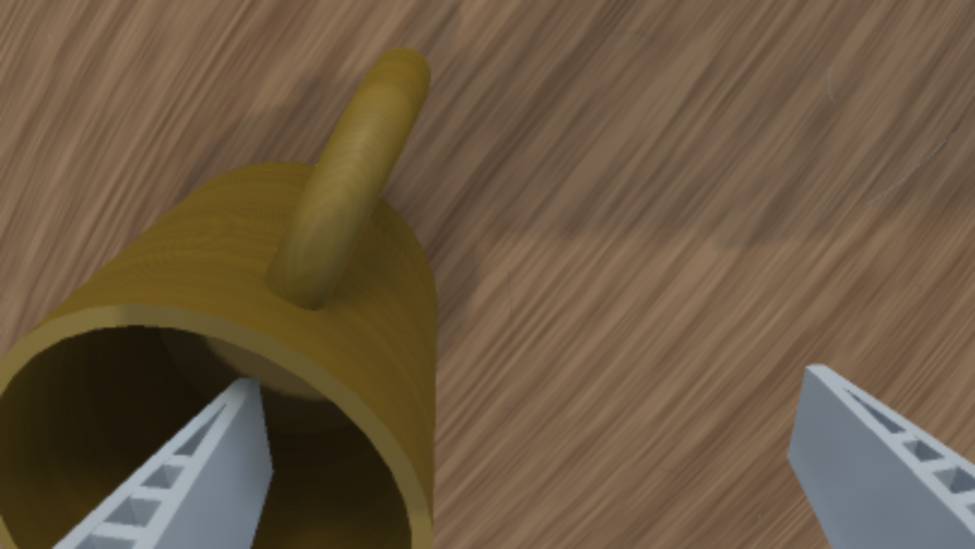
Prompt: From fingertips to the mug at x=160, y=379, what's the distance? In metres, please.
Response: Around 0.106 meters.

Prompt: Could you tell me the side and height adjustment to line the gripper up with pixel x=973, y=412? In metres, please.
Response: Right by 0.152 meters, down by 0.057 meters.

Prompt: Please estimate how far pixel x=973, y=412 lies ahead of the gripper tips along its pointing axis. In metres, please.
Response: Around 0.076 meters.

